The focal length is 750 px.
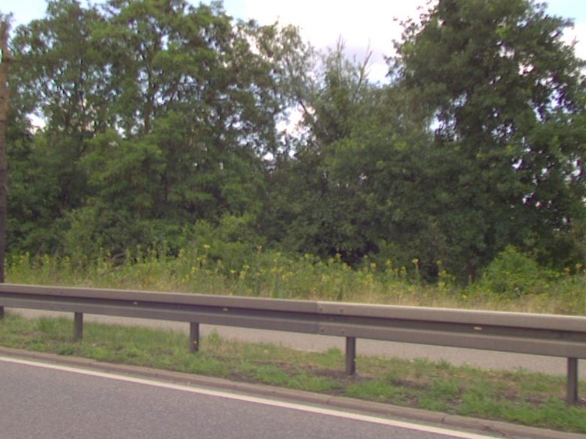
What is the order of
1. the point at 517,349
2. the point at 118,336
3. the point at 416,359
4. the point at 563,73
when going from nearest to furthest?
the point at 517,349 < the point at 416,359 < the point at 118,336 < the point at 563,73

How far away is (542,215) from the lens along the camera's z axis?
19994 millimetres

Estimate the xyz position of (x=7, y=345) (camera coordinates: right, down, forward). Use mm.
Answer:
(-3652, 1568, 9260)

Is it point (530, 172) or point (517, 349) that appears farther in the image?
point (530, 172)

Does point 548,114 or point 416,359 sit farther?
point 548,114

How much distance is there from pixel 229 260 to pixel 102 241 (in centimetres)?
633

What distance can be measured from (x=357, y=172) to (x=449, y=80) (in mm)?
3416

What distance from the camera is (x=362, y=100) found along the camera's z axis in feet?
104

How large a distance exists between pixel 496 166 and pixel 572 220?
7.83 ft

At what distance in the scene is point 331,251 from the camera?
26.6 metres

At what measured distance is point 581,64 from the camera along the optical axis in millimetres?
21161

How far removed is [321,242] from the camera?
26.4 meters

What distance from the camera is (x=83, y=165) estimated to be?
27742mm

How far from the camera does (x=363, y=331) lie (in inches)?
263

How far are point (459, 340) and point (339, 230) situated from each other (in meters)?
20.1

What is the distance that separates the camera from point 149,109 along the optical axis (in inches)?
1082

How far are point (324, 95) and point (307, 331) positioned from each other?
24.6 m

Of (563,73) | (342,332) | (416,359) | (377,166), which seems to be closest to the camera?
(342,332)

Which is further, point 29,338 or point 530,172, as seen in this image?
point 530,172

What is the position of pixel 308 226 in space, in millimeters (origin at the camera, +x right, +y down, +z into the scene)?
(501, 223, 26483)

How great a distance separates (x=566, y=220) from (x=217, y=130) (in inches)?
634

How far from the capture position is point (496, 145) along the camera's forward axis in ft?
67.8

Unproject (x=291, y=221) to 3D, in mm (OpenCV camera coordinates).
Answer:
(-100, 74, 27409)
